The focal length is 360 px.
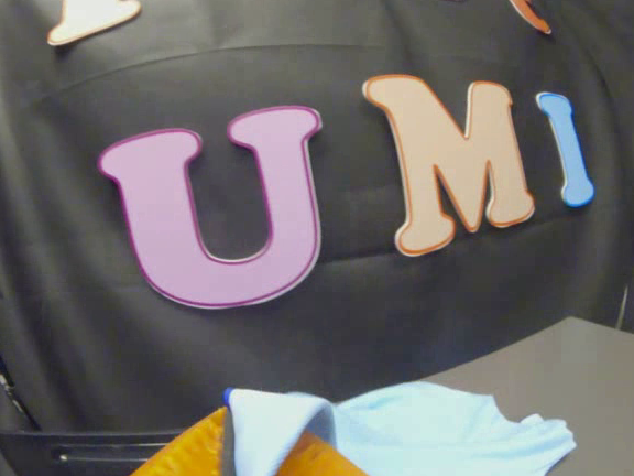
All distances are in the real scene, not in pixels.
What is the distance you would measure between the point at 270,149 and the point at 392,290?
0.293 metres

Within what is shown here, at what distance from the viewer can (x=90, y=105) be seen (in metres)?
0.419

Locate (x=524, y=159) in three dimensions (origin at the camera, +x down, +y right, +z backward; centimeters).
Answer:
(-17.3, 39.7, -58.6)

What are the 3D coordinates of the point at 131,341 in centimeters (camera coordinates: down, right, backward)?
(17.6, -27.3, -46.7)

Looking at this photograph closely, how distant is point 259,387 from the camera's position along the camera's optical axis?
0.507 metres

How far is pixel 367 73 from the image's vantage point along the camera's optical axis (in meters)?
0.501

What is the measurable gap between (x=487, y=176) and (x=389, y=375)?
0.406 meters

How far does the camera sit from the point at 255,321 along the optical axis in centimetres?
50.2

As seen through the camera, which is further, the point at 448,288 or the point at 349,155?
the point at 448,288

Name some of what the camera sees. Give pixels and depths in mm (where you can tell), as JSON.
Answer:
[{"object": "dark flat panel", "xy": [90, 457], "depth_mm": 245}, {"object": "light blue garment", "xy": [443, 468]}, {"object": "grey tabletop", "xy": [597, 380]}]

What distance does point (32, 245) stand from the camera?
418mm

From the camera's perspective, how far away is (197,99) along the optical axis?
451mm

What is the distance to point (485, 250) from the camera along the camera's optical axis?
0.569 meters

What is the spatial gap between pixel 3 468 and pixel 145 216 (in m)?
0.522

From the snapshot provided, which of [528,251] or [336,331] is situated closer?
[336,331]

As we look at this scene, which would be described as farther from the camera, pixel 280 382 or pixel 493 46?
pixel 493 46

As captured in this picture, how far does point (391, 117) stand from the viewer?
19.48 inches

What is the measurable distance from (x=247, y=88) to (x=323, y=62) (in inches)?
5.01
